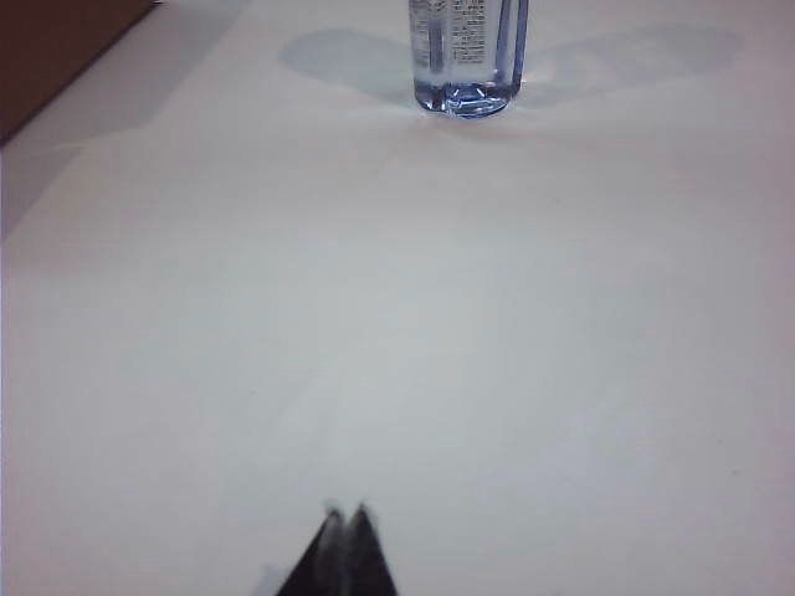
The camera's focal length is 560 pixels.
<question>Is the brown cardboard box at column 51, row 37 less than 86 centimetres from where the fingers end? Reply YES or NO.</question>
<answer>YES.</answer>
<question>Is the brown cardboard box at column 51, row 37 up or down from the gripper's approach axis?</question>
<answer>Up.</answer>
